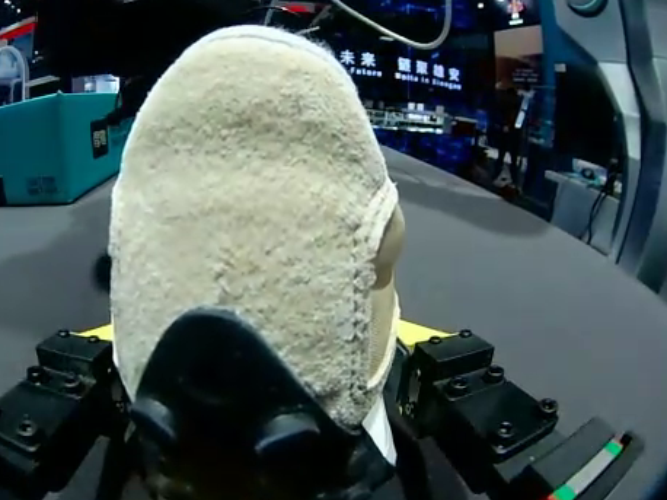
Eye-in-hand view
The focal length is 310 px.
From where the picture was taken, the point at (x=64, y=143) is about 24 cm away.
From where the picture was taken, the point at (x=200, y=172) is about 6 cm away.
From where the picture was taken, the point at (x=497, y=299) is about 19 cm away.
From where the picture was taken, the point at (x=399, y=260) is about 23 cm away.
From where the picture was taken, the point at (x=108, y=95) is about 34 cm away.
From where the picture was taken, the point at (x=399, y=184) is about 44 cm away.
